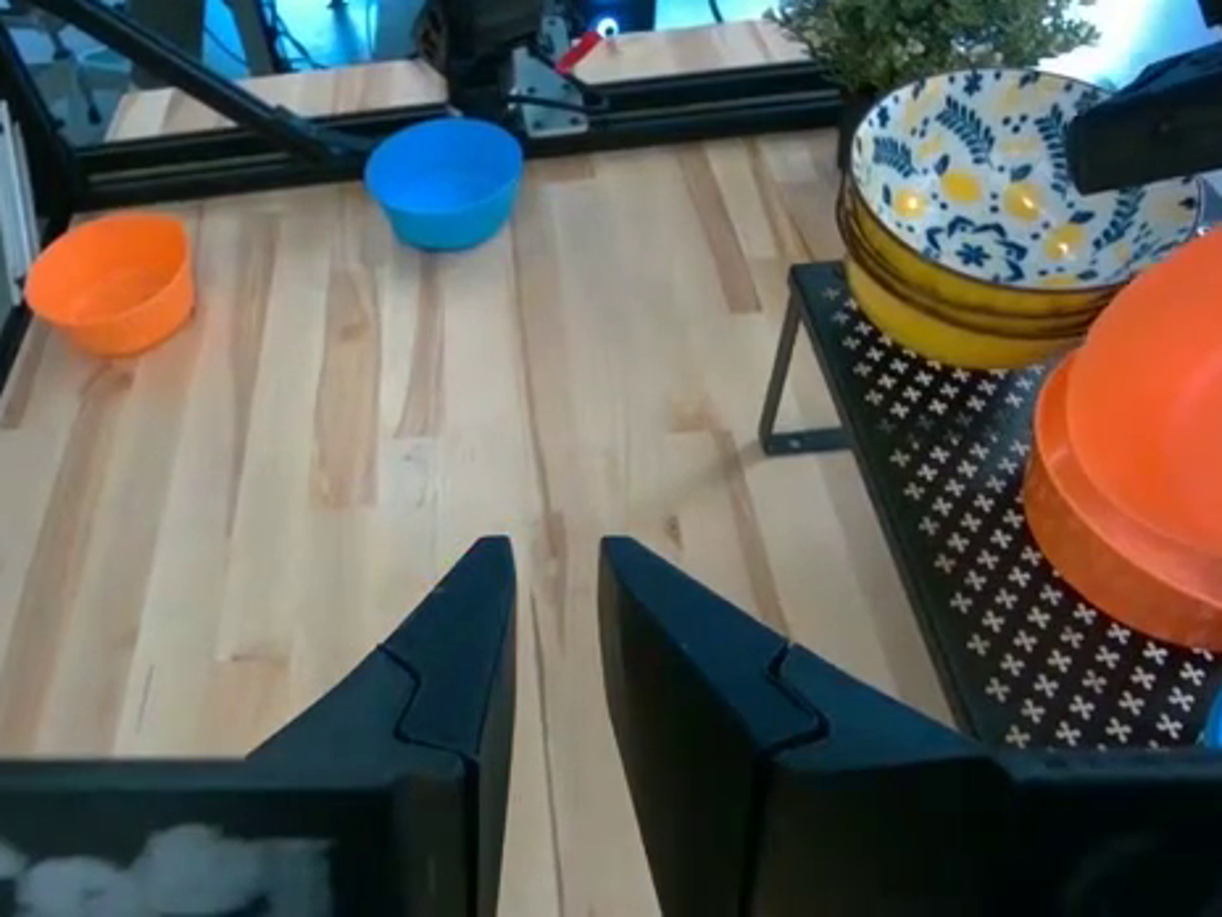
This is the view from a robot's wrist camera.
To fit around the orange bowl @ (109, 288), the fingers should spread 11.9 centimeters.
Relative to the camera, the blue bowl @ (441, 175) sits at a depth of 68.7 centimeters.
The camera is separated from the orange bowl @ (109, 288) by 64.4 centimeters.
